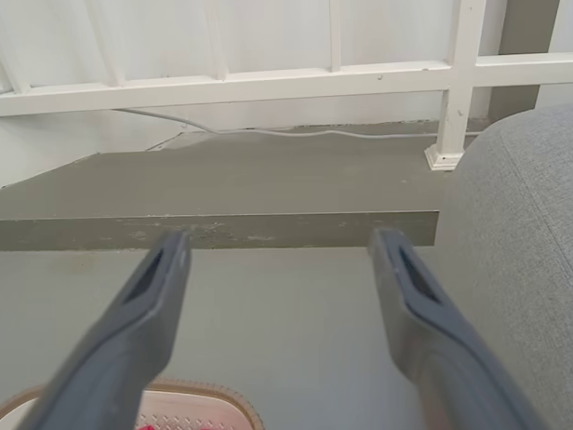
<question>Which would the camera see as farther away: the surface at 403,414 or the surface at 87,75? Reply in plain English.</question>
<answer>That would be the surface at 87,75.</answer>
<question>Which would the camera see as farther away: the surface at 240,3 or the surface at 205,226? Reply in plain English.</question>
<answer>That would be the surface at 240,3.</answer>
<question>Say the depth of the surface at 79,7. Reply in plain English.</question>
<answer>Depth: 0.849 metres.</answer>
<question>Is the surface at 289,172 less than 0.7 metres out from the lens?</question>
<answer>no</answer>
